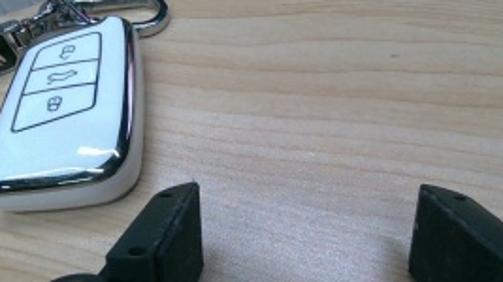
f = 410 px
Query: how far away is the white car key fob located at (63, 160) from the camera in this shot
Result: 10.4 centimetres
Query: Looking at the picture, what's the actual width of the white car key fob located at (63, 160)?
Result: 3.8 centimetres
